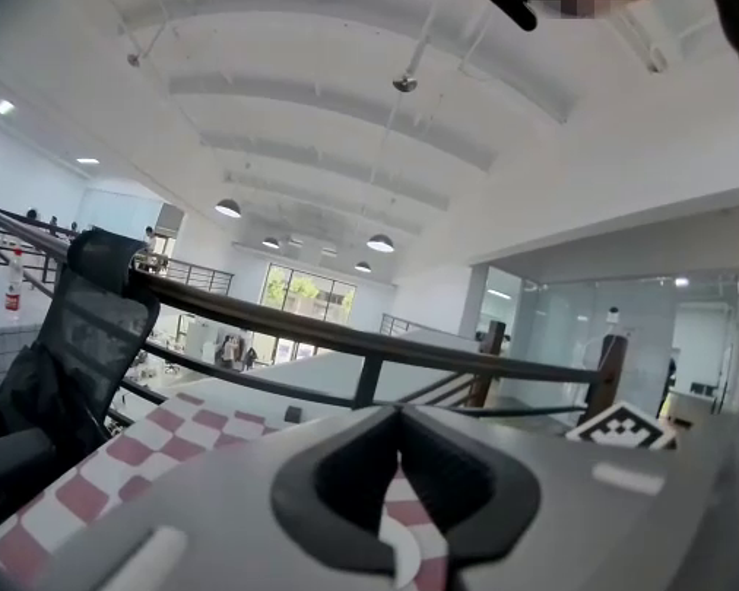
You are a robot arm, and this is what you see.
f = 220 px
Checking: how far is pixel 384,289 from my camera right now?
5.81 m

Which one is deeper in the image, pixel 346,110 or pixel 313,146?
Pixel 313,146

Identify the one closer to the camera: pixel 580,377 or pixel 555,245.
Pixel 580,377

Give the 3D distance separating pixel 259,205 and pixel 313,146.
2.56 m

From the camera's point of view, is pixel 545,256 or pixel 259,205 farther away?
Pixel 259,205

